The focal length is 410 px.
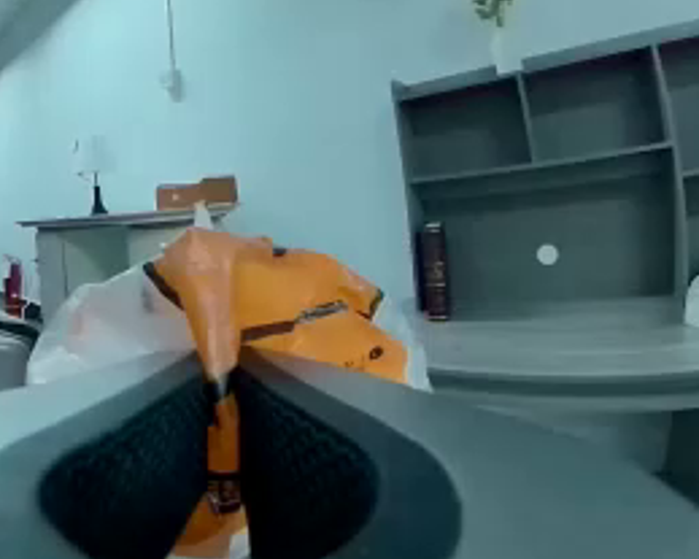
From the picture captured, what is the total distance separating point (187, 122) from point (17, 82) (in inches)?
90.28

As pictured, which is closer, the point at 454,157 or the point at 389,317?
the point at 389,317

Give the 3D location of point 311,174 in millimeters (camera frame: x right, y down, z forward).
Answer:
(-117, -344, 1329)

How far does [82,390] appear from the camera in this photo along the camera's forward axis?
76 mm

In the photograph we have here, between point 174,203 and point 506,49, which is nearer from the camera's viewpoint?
point 506,49

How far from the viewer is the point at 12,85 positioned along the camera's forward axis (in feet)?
7.765

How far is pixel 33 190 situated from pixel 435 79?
2.839m

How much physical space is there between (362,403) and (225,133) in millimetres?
1553

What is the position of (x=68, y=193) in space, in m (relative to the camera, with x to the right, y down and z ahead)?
(-1.716, -0.460, 2.092)

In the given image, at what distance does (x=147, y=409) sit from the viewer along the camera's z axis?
80mm

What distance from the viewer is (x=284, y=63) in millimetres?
1272

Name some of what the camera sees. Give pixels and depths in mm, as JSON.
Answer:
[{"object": "pack", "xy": [279, 298], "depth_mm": 113}]

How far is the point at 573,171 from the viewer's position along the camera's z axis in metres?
0.993

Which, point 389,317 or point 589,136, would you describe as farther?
point 589,136

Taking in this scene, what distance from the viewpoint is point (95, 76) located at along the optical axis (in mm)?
1786

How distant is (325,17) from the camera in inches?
45.97

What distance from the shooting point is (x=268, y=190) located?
1.417m

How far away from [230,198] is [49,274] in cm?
87.5
